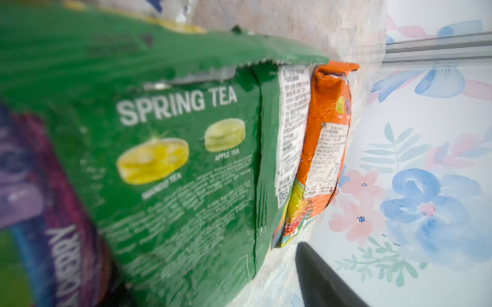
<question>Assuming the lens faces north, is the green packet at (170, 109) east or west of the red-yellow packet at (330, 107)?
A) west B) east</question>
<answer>A</answer>
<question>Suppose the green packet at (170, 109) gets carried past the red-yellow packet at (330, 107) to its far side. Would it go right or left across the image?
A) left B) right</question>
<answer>B</answer>
